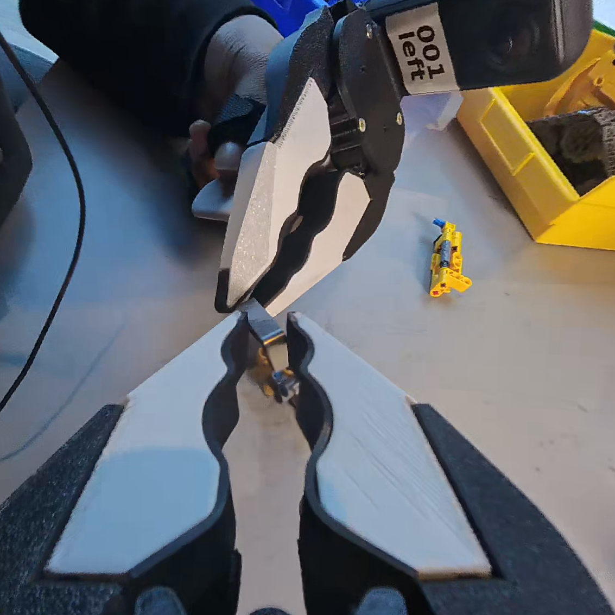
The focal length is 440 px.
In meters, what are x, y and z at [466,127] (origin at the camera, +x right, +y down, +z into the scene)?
(0.161, -0.179, 0.496)

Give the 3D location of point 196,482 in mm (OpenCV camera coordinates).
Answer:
(-19, 31, 72)

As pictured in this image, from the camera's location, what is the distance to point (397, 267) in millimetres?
326

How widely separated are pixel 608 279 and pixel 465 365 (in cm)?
23.2

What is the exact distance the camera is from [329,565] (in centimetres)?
7.0

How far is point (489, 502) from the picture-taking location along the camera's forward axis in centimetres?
7.2

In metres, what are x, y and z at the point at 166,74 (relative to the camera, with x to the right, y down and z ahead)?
(-0.090, -0.143, 0.290)

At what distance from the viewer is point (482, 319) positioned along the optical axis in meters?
0.327

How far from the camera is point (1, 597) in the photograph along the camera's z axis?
5.2cm

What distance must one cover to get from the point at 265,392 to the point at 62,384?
0.095 metres

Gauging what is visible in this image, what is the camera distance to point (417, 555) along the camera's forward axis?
0.062 meters

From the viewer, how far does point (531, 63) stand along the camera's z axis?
19.7 centimetres

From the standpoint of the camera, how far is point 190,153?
0.816ft

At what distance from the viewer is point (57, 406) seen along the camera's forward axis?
178 mm
